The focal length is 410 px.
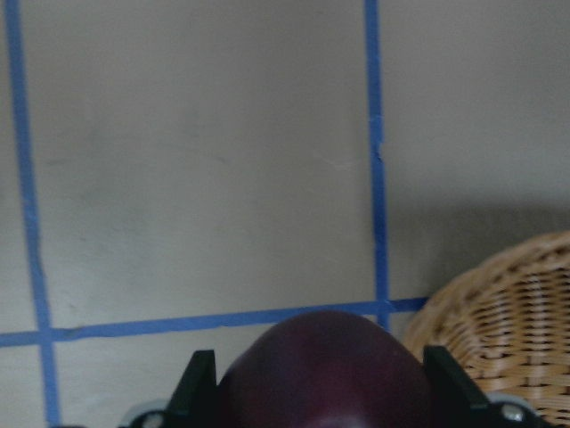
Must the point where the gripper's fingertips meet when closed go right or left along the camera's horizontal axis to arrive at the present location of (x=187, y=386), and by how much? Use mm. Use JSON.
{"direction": "left", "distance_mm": 42}

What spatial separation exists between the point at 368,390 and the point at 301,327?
29 mm

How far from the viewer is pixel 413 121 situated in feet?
0.95

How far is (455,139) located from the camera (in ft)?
0.96

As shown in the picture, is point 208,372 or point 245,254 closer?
point 208,372

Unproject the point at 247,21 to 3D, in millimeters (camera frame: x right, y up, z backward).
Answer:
(-26, 128, -276)

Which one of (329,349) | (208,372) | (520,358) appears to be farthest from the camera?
(520,358)

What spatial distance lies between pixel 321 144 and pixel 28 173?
0.20 meters

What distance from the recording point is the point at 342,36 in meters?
0.28

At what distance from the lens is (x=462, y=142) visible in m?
0.29

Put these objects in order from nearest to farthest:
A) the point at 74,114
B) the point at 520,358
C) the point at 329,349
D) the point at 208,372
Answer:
1. the point at 329,349
2. the point at 208,372
3. the point at 74,114
4. the point at 520,358

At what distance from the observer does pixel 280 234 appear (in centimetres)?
29.0

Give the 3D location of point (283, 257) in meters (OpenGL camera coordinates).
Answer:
(-0.002, -0.030, -0.291)

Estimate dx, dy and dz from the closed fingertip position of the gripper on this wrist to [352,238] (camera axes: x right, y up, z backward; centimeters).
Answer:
(3.5, 4.0, -13.3)

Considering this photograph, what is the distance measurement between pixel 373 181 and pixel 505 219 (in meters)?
0.10

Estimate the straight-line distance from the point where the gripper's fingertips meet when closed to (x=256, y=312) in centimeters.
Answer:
13.8

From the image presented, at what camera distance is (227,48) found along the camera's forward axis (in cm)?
27.7

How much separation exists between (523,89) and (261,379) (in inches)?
11.10

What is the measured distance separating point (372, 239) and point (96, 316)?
0.20m

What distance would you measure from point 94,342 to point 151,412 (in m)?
0.21

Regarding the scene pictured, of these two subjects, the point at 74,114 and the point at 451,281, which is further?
the point at 451,281

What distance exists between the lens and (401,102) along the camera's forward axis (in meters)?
0.29

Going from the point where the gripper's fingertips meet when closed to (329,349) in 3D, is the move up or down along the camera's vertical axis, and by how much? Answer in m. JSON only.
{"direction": "up", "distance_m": 0.019}

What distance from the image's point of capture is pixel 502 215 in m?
0.30

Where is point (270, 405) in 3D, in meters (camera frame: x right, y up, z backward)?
(-0.004, -0.051, -0.110)

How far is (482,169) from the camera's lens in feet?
0.97

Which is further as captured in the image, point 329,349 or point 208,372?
point 208,372
